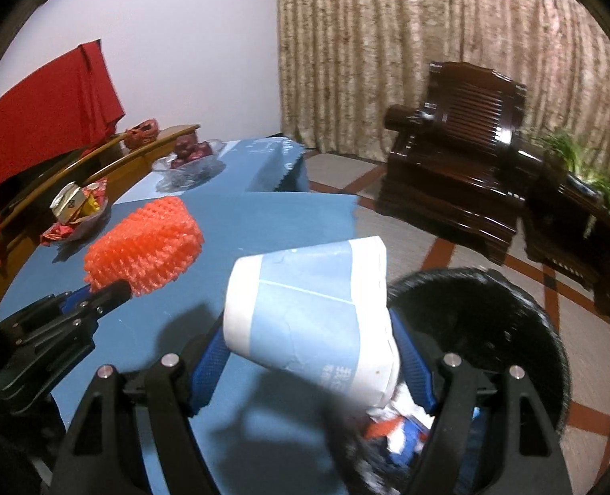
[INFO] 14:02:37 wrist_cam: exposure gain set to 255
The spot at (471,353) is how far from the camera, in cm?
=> About 31.9 centimeters.
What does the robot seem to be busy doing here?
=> It seems to be dropping a used paper cup into the trash.
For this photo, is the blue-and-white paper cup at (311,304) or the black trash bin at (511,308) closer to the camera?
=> The blue-and-white paper cup is closer.
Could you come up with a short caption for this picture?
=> Gripper tidying up a living room
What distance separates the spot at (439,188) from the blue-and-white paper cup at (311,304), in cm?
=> Somewhere around 120.5 centimeters.
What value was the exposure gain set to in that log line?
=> It was set to 255
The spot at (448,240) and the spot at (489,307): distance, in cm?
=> I'd say 99.8 centimeters.
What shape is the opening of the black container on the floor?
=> Its opening is round.
